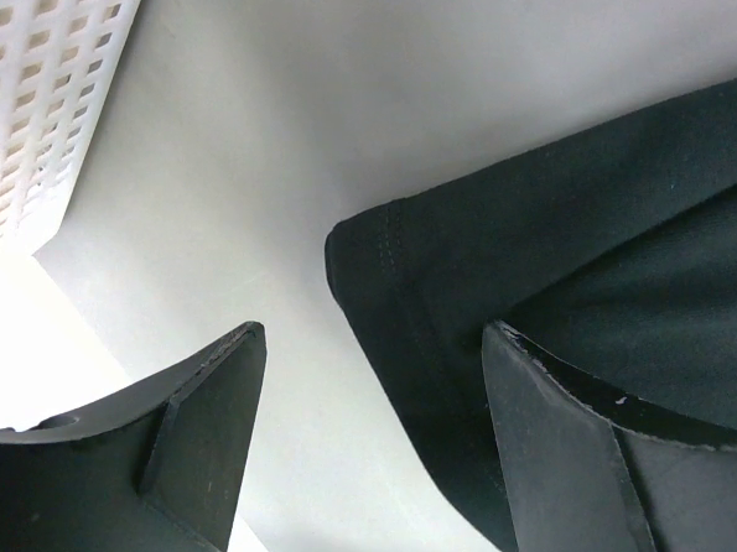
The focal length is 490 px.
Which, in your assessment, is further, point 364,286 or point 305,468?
point 305,468

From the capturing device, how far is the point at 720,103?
9.8 cm

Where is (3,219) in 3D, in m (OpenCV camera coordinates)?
(-0.131, -0.020, 0.171)

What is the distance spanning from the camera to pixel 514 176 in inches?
4.85

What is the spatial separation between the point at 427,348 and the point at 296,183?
0.229ft

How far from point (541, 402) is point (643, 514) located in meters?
0.035

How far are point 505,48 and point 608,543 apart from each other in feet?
0.342

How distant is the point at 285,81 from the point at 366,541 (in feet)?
0.724

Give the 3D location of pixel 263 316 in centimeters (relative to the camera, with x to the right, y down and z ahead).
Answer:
(-4.4, 1.7, 20.2)

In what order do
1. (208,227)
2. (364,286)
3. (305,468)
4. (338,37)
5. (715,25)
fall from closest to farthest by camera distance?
(715,25)
(338,37)
(364,286)
(208,227)
(305,468)

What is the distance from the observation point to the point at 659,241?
0.114 metres

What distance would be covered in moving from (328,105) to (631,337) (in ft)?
0.349

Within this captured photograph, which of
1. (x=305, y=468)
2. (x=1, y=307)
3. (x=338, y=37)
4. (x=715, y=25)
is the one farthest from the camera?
(x=1, y=307)

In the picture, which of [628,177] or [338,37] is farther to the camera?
[338,37]

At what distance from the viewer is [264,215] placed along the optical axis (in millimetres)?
176

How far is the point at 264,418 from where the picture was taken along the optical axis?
23.8cm

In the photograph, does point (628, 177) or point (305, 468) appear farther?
point (305, 468)

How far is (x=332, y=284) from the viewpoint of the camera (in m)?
0.162

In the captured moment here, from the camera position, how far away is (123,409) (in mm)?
81

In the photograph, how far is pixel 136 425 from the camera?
2.84 inches

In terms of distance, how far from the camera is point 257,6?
0.140m

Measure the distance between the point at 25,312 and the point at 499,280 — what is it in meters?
0.316

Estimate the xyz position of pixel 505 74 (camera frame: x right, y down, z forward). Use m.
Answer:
(0.034, -0.049, 0.118)
